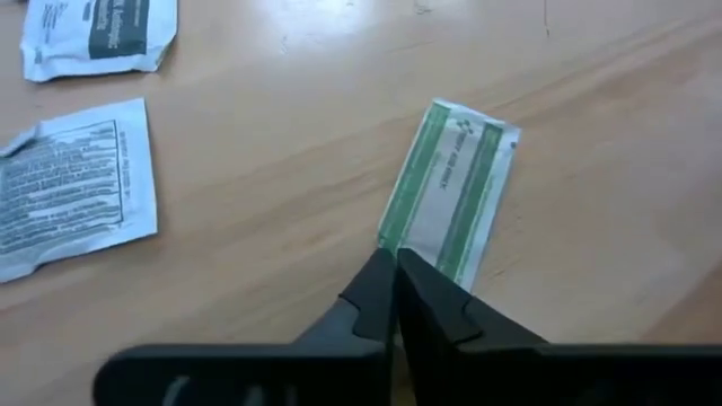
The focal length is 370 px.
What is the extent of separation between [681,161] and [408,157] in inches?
3.46

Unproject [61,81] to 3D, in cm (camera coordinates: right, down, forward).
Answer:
(-10.8, -4.5, 12.9)

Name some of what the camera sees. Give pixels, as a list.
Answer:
- narrow green-and-white strip packet [449,185]

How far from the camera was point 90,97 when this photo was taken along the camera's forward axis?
0.412 feet

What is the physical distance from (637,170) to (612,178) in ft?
0.04

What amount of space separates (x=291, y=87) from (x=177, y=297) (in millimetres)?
80

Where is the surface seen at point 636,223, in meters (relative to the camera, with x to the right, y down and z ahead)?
(0.081, 0.005, 0.107)

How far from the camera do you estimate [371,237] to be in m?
0.10

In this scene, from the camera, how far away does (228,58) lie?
0.440ft

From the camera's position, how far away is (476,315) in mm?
66

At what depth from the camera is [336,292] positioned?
3.64 inches

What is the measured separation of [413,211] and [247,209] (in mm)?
47

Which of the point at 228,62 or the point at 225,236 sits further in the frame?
the point at 228,62

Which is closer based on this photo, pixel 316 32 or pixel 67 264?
pixel 67 264

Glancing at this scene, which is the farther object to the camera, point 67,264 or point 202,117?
point 202,117

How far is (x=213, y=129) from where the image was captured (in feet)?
0.40

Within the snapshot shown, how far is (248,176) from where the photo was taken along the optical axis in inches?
4.37

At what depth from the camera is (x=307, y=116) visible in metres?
0.12
